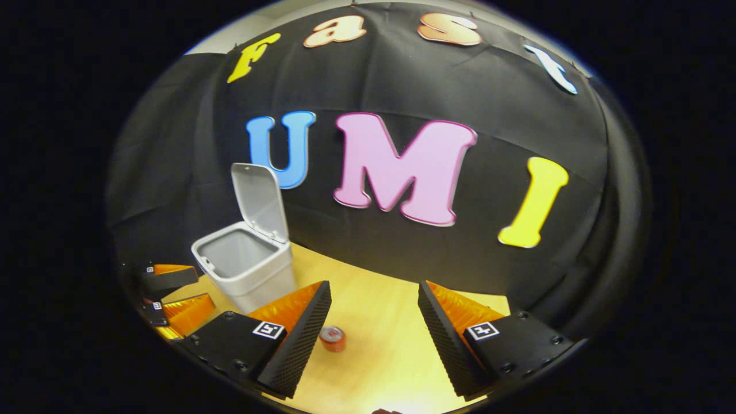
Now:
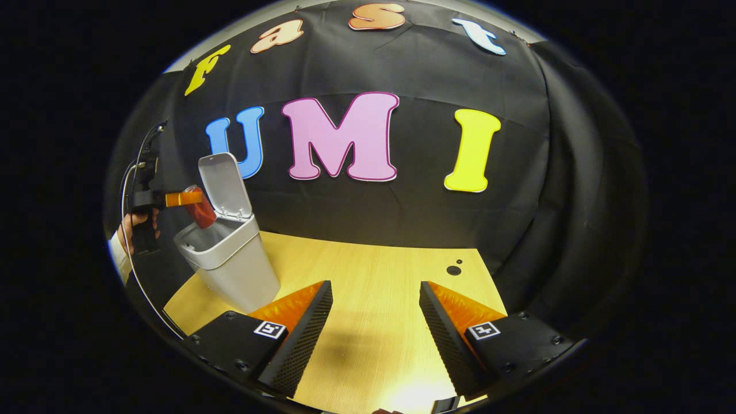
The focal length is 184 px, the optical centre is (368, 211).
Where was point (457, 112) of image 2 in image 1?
[531, 161]
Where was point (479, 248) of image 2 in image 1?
[509, 296]
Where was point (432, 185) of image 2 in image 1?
[485, 236]
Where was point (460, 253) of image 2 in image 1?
[489, 299]
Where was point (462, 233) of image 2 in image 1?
[498, 282]
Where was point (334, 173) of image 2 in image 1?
[385, 207]
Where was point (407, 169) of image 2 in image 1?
[465, 216]
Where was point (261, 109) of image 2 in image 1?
[312, 115]
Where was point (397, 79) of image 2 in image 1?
[474, 109]
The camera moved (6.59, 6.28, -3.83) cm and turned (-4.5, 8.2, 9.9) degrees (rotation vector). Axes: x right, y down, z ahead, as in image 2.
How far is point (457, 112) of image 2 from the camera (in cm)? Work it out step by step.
Same point in image 1: (531, 161)
Lens distortion: too large to triangulate
Depth ≈ 33.8 cm
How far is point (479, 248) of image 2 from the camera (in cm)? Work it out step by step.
Same point in image 1: (509, 296)
Lens distortion: too large to triangulate
Depth ≈ 52.7 cm
